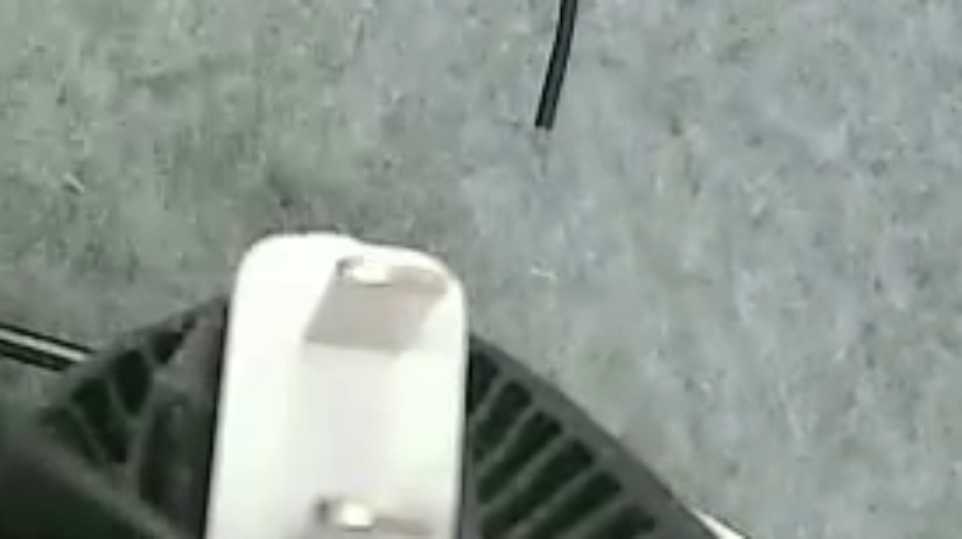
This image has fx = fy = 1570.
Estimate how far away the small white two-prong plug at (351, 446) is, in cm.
10.1
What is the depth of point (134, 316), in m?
0.273
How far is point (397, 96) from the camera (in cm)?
30.1
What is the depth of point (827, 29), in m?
0.348
